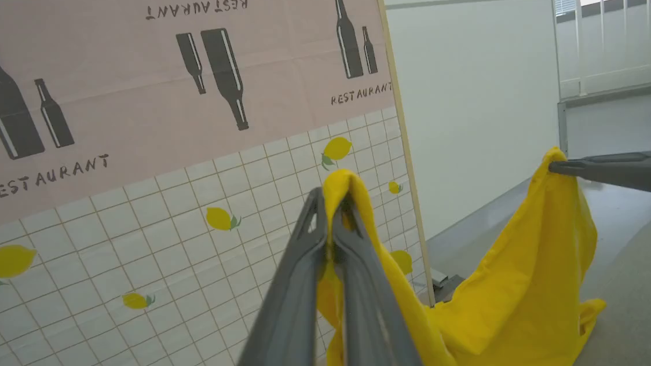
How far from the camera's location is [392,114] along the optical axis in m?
0.684

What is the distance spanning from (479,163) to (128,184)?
1172 millimetres

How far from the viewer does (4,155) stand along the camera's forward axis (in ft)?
1.201

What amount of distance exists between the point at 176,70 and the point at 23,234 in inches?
13.35

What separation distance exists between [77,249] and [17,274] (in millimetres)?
85

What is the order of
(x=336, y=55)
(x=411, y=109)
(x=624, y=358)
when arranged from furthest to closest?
(x=411, y=109) > (x=336, y=55) > (x=624, y=358)

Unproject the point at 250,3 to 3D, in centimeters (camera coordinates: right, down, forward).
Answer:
(-13.7, -33.0, 50.0)

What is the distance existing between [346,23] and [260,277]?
0.566 m

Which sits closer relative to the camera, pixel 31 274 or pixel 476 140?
pixel 31 274

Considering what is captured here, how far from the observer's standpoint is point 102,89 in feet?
1.356

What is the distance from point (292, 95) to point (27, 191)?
0.453 m

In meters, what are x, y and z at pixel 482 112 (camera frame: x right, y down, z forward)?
(0.617, -0.280, 1.107)

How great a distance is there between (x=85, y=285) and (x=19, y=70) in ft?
1.101

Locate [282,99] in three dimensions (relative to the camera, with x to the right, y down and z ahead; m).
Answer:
(-0.085, -0.166, 0.552)

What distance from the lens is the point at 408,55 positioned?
89.3cm

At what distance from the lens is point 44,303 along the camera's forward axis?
41.1 cm

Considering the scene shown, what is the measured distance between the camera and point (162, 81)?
0.451 meters

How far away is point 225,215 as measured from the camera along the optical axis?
0.529 metres

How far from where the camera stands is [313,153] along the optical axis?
59.9 centimetres

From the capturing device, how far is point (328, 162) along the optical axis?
619 mm

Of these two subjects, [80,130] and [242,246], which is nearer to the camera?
[80,130]

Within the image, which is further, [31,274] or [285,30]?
[285,30]

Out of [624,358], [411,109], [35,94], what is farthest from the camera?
[411,109]
